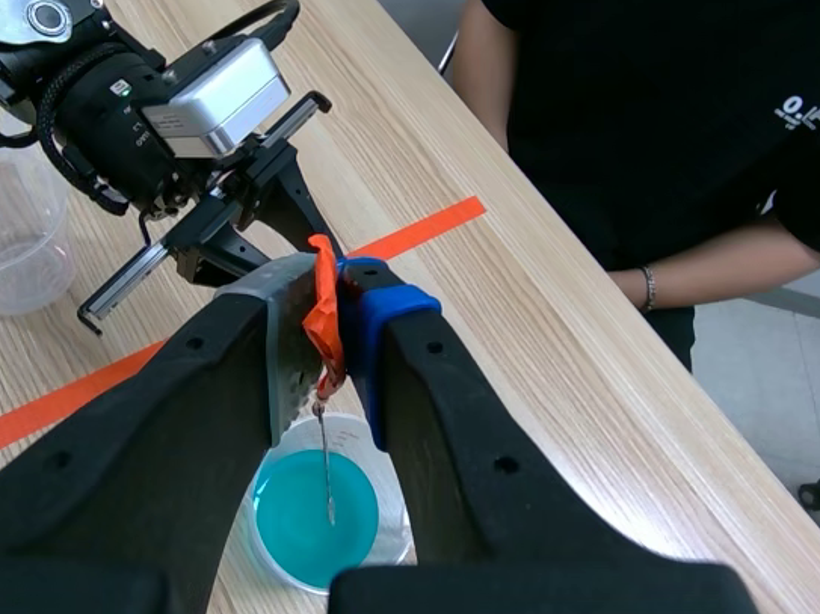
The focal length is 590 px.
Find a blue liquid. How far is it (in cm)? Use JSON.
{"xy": [311, 548], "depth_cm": 36.2}
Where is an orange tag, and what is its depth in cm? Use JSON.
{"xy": [322, 325], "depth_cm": 11.0}
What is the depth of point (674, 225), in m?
0.65
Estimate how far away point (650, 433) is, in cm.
48.1
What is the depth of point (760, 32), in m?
0.49
